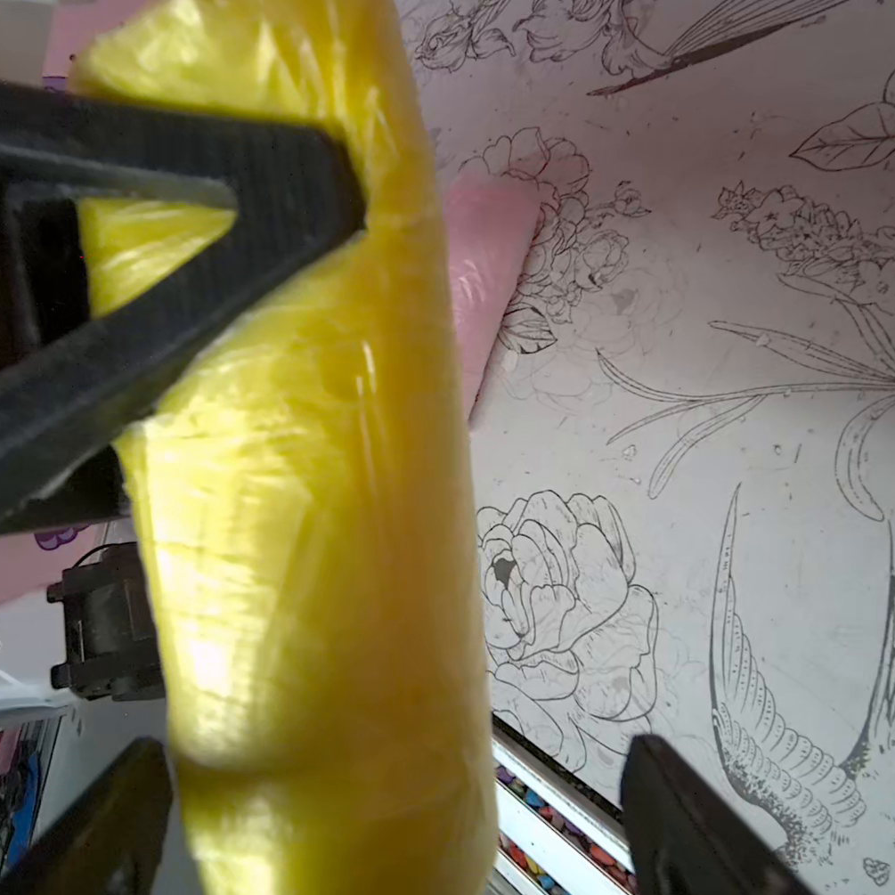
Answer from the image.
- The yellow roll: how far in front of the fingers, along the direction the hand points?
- 11 millimeters
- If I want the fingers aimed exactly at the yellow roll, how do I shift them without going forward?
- left by 12 millimeters and up by 46 millimeters
